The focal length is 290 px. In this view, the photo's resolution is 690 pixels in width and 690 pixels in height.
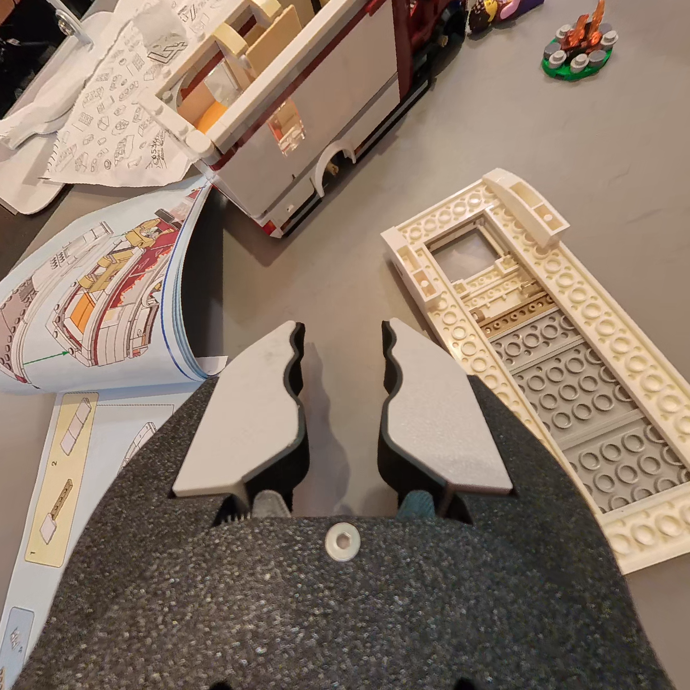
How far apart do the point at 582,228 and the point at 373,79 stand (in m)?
0.13

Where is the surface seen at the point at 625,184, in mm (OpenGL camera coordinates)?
(134, 77, -138)

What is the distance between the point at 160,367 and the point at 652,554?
0.21 m

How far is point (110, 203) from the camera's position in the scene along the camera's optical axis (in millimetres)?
237

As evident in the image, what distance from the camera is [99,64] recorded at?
0.915ft

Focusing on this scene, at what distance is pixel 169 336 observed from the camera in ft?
0.45

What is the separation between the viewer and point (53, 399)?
19.8 cm

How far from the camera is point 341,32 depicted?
12.6 centimetres

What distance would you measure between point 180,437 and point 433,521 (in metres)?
0.06

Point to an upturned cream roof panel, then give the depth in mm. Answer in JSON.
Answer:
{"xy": [541, 373], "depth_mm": 119}

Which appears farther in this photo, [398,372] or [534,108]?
[534,108]

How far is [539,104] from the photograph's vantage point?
0.524 feet

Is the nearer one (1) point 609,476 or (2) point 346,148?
(1) point 609,476

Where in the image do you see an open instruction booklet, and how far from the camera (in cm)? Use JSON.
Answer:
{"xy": [93, 291], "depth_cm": 15.2}

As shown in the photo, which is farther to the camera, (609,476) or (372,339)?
(372,339)

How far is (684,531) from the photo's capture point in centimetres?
9.4

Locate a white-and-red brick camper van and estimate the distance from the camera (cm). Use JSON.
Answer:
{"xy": [298, 112], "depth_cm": 13.6}

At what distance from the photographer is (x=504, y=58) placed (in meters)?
0.17

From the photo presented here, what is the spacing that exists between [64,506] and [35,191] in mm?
278

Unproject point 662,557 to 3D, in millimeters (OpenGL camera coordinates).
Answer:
(103, -69, -94)
